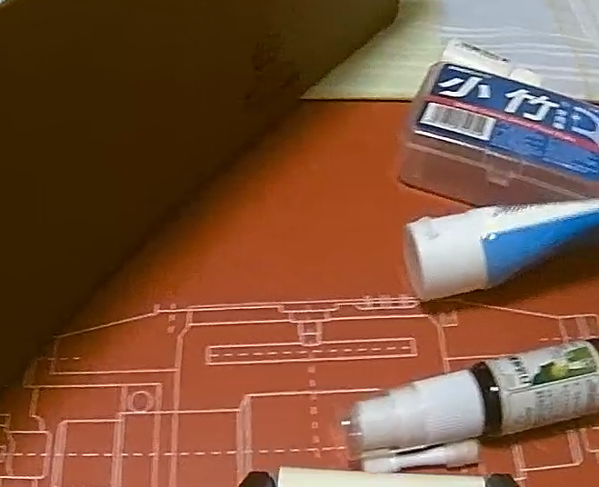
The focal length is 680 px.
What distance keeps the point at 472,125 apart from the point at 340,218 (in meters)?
0.063

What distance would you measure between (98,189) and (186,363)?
0.065 meters

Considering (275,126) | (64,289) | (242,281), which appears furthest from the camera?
(275,126)

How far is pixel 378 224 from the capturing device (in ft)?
0.854

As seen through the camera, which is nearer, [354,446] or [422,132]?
[354,446]

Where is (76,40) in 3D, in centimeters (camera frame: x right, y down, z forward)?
(-6.2, -5.7, 17.5)

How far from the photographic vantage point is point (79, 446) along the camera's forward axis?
203 mm

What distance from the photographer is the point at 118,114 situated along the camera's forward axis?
20.6 centimetres

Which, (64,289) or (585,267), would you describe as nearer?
(64,289)

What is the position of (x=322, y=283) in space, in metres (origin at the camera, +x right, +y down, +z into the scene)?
(0.008, 0.014, 0.243)

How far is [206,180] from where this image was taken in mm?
276

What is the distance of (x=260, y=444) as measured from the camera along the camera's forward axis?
0.666 feet

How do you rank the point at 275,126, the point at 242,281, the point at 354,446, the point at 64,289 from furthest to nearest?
the point at 275,126 > the point at 242,281 > the point at 64,289 > the point at 354,446

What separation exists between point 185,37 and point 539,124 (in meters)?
0.139

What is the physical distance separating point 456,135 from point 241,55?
0.284 ft

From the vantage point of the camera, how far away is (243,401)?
0.213 m

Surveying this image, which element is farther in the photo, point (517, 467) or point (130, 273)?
point (130, 273)

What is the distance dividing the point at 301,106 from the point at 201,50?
0.088 metres

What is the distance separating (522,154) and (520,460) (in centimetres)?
11.4

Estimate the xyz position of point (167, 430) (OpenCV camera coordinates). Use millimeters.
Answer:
(-43, 58, 206)

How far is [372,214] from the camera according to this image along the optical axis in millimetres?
264

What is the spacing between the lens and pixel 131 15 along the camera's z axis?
18.8 cm

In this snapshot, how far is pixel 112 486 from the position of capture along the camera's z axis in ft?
0.636
